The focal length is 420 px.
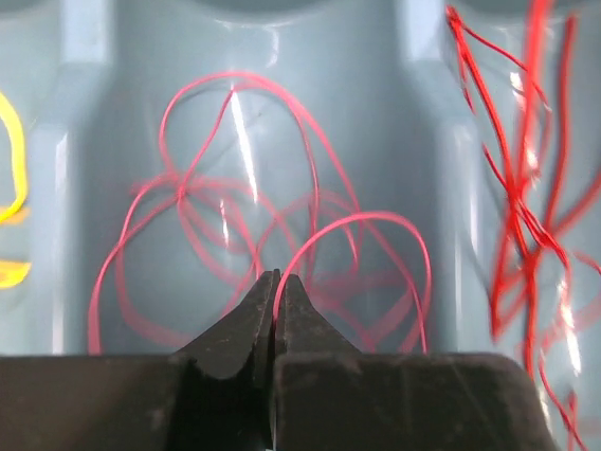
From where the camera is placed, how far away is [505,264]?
0.632 ft

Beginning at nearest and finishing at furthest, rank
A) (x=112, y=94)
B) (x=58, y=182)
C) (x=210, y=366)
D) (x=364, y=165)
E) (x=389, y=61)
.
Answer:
(x=210, y=366)
(x=58, y=182)
(x=112, y=94)
(x=389, y=61)
(x=364, y=165)

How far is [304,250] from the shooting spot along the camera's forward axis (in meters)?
0.185

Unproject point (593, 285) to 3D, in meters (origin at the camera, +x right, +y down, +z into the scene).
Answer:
(0.139, 0.028, 0.195)

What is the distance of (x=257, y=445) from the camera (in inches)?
2.74

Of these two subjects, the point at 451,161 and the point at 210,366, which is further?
the point at 451,161

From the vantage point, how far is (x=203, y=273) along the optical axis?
18.0 centimetres

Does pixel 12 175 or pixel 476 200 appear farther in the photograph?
pixel 12 175

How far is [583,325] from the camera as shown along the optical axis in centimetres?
19.4

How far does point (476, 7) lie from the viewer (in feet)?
0.618

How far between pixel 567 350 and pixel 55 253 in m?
0.217

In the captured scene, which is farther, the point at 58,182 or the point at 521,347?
the point at 521,347

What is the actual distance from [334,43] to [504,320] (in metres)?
0.149

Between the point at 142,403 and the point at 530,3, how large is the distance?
23.3 cm

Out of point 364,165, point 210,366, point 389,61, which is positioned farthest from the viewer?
point 364,165

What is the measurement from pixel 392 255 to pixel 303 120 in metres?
0.072

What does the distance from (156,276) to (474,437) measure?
0.156 m

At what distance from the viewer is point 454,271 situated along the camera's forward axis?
12.8cm

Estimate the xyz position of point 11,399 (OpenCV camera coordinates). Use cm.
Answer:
(-2.3, 1.4, 3.2)

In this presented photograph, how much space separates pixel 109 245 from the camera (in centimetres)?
13.3

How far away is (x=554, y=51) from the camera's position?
0.197 metres

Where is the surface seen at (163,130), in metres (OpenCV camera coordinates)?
(-0.057, -0.039, 0.171)

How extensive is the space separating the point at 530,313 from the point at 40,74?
24.7 centimetres
